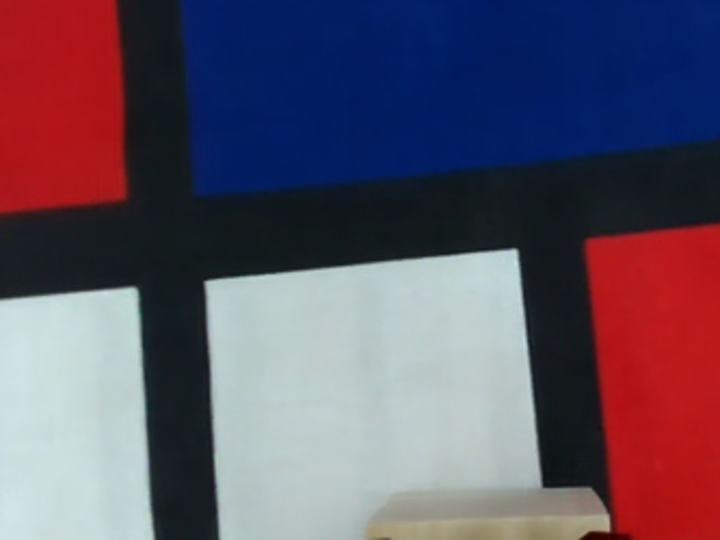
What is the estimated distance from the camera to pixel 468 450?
0.296 metres

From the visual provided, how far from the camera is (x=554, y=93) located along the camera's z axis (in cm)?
30.3

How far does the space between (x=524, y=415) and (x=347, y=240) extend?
0.078m

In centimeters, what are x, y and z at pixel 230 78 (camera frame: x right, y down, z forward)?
(-4.1, -6.1, 32.2)

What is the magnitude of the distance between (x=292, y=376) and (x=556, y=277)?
88mm

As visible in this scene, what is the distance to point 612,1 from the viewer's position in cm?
30.4

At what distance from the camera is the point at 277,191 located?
31.5 cm

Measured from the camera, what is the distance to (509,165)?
0.303 m

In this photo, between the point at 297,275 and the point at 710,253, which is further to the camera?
the point at 297,275

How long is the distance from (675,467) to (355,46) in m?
0.166

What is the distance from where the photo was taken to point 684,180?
293 mm

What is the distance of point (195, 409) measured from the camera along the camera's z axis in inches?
12.30

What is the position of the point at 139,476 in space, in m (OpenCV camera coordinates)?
(-0.067, 0.064, 0.313)

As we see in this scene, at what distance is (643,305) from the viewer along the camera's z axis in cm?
29.1

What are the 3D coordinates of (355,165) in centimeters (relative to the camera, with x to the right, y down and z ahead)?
(-0.1, -3.3, 31.2)

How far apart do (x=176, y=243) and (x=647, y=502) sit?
167mm

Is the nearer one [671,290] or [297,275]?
[671,290]

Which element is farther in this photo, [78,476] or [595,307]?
[78,476]

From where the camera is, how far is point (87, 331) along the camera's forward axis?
321 mm

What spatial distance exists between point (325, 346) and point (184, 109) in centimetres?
8.8

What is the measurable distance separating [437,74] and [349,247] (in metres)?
0.062
